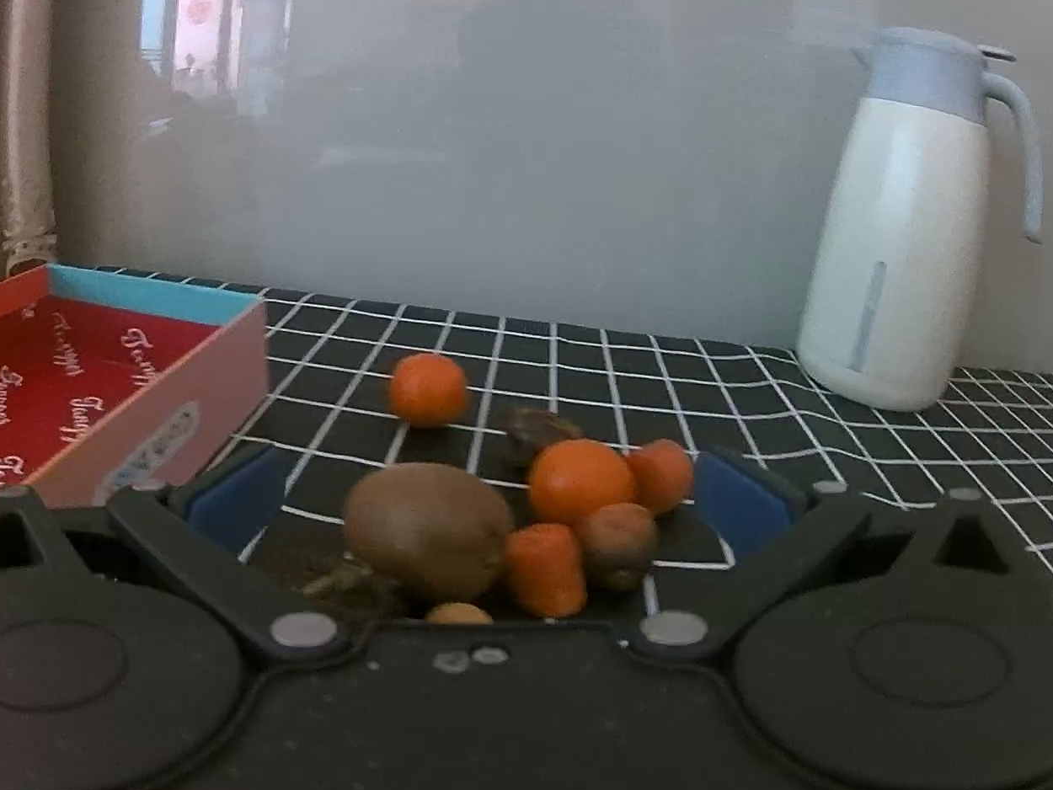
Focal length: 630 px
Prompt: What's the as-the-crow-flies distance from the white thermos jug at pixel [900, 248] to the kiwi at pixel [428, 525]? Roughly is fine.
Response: 345 mm

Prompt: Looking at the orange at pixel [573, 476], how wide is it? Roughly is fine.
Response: 39 mm

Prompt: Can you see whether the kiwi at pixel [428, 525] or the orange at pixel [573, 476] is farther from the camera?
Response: The orange

